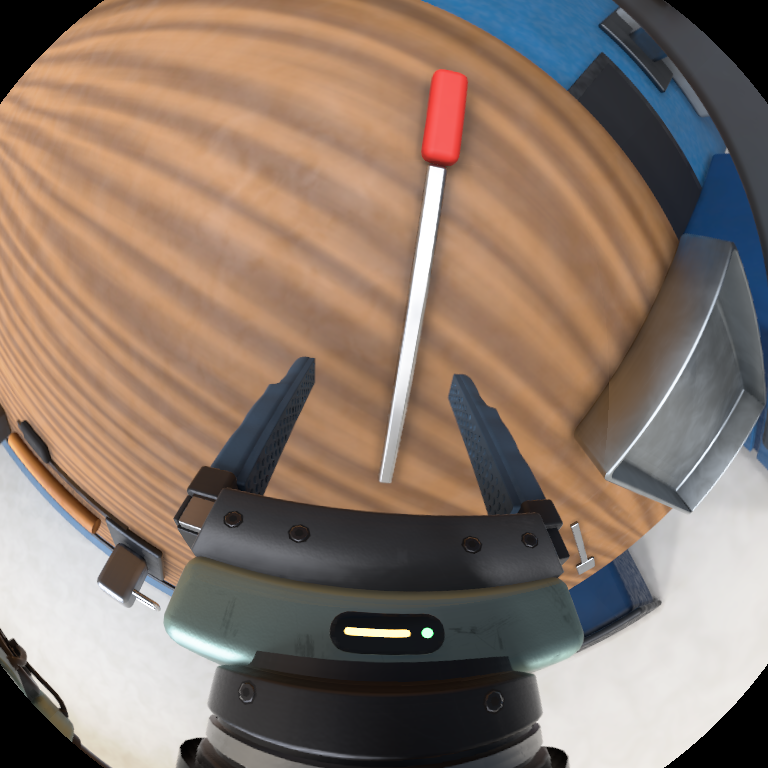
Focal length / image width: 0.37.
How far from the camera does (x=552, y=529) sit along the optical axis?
68 millimetres

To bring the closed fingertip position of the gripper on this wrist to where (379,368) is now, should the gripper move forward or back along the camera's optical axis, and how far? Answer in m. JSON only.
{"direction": "forward", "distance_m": 0.084}

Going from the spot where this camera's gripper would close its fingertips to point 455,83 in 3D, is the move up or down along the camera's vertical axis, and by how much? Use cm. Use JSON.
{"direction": "up", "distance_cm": 21.8}

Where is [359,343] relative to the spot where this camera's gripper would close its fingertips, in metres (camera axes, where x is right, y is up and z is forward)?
(-0.021, 0.031, 0.074)

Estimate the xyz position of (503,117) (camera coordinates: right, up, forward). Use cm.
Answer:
(9.9, 22.0, 14.8)

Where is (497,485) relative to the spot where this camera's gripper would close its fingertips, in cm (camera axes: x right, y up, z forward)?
(4.0, -3.9, -7.7)

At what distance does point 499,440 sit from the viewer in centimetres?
10.7

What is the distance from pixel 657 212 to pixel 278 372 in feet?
1.437

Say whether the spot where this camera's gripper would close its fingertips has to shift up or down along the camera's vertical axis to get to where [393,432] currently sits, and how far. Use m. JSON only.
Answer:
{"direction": "down", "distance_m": 0.050}

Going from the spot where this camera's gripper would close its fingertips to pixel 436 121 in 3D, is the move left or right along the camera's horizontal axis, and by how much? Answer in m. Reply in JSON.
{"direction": "right", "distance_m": 0.038}

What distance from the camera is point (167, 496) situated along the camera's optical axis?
0.355m

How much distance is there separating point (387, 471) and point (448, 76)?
14.50 inches

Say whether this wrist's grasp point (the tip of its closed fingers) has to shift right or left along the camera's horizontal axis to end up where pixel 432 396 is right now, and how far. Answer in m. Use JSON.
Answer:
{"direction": "right", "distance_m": 0.046}

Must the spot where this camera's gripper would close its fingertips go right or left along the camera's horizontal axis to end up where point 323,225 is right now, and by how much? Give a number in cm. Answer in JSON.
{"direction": "left", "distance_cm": 4.7}

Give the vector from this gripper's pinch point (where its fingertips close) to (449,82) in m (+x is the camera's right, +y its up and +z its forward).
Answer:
(0.049, 0.219, -0.046)

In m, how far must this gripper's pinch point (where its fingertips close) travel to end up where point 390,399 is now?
0.100

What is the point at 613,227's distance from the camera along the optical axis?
0.600 ft

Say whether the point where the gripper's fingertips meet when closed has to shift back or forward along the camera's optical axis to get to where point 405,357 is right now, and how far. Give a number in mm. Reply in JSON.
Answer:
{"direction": "forward", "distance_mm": 69}

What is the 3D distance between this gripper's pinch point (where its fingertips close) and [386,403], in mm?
103
